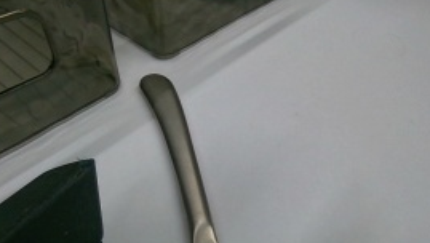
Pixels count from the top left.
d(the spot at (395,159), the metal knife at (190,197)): 112 mm
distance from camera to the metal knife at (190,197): 158 mm
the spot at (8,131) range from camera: 171 mm
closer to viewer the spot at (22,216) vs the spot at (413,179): the spot at (22,216)
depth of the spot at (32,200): 71 mm
